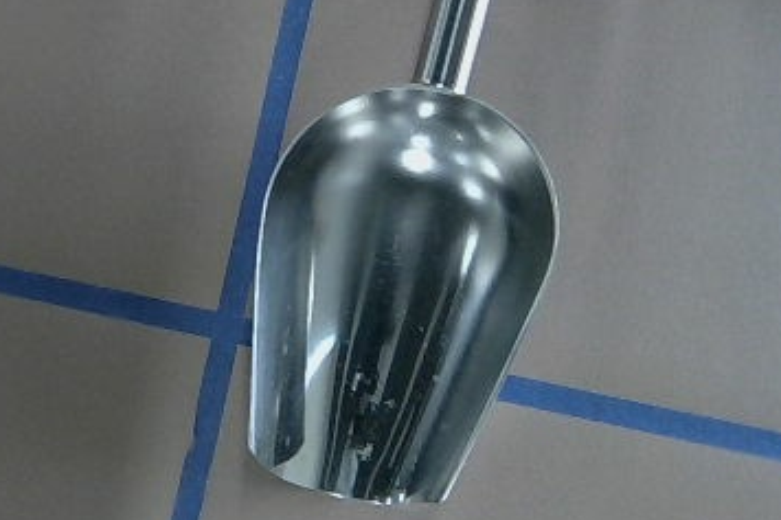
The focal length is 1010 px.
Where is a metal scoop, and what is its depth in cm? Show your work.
Position in the image: (406, 246)
Endpoints: (320, 119), (553, 196)
Apparent size = √((553 - 320)² + (196 - 119)²) = 245 px
Actual size ≈ 8.1 cm
Distance = focal length × actual size / apparent size = 1010 × 8.1 / 245 = 33.4 cm
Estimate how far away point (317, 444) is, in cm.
34.9
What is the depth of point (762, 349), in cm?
37.1
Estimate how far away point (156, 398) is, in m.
0.367
